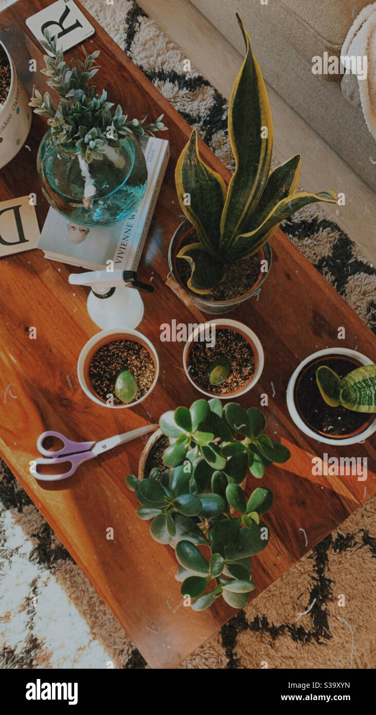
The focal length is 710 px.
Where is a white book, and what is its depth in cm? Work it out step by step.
Pixel: (109, 236)
Edge pixels: (60, 262), (168, 159)
Span in pixels = √((168 - 60)² + (262 - 159)²) = 149 px
Real span ≈ 19.8 cm
Depth = focal length × real span / span in pixels = 710 × 19.8 / 149 = 94.3 cm
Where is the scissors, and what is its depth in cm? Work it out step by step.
Pixel: (78, 450)
Edge pixels: (31, 465), (157, 426)
Span in pixels = √((157 - 31)² + (465 - 426)²) = 132 px
Real span ≈ 17.5 cm
Depth = focal length × real span / span in pixels = 710 × 17.5 / 132 = 94.1 cm
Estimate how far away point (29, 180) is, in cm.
99.0
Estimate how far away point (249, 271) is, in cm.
90.1
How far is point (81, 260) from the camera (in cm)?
94.1
